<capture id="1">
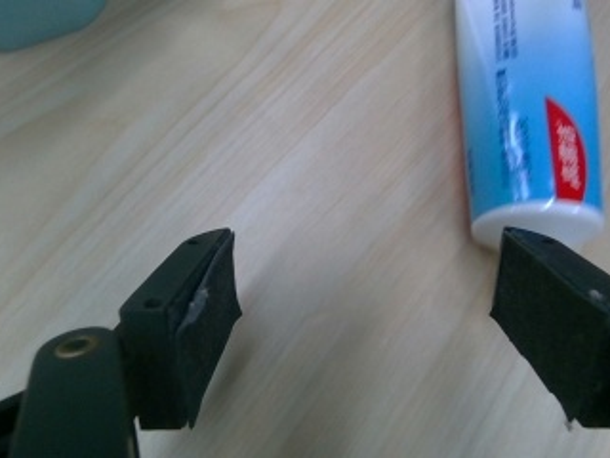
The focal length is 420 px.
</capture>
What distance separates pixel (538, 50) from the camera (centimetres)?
about 13.4 cm
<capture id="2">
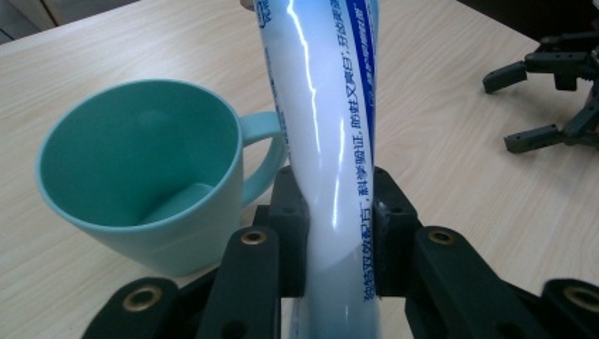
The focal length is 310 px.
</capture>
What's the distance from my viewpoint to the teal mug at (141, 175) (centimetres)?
about 19.7 cm
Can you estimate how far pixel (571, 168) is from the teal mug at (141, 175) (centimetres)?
about 38.1 cm
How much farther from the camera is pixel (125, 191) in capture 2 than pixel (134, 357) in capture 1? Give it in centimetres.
12.0 cm
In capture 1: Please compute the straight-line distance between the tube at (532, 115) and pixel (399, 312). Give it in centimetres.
about 7.5 cm
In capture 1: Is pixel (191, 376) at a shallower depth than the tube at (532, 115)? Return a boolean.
true
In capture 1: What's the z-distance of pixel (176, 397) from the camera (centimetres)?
about 7.0 cm
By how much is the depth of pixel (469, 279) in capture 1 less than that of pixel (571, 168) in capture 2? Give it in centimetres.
15.6 cm
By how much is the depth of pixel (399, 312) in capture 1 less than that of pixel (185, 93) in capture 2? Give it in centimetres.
3.2 cm
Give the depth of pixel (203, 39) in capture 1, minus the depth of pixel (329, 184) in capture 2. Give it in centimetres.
7.8 cm
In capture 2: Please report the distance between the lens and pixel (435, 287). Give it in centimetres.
about 6.0 cm
